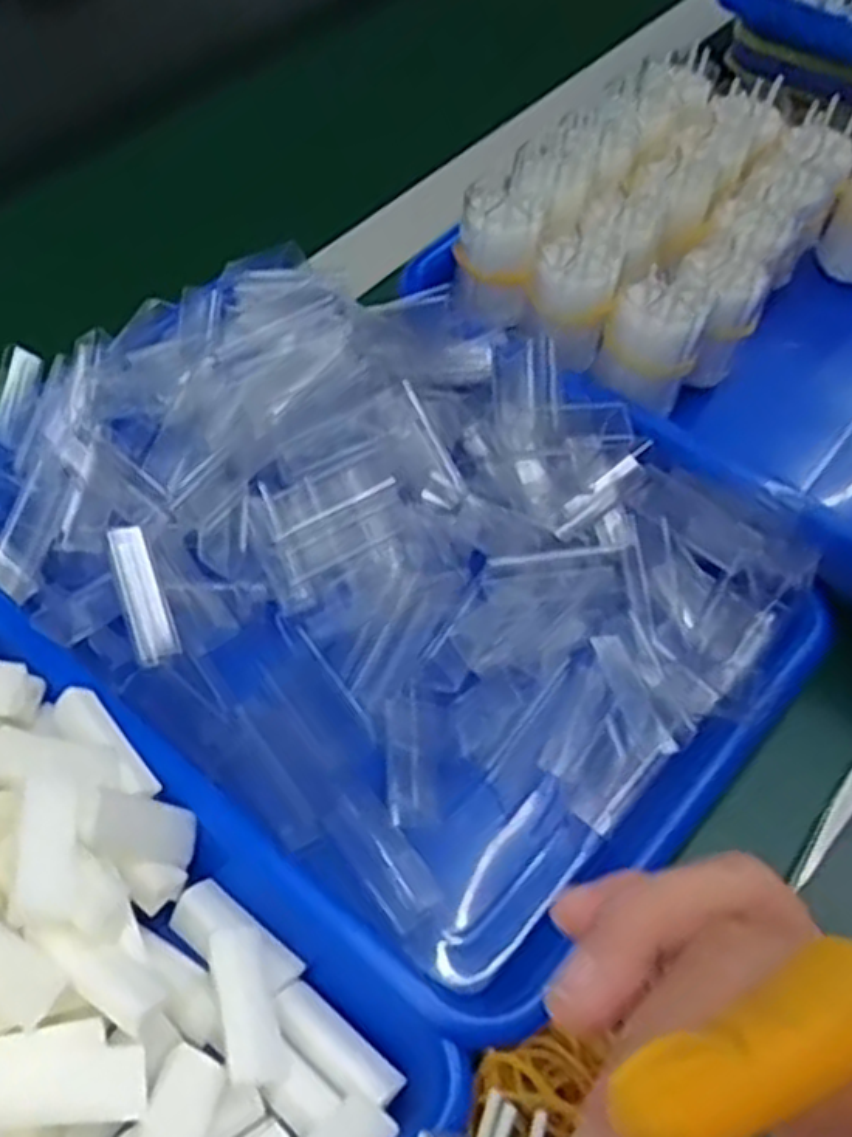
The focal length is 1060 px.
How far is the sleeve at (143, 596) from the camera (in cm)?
41.8
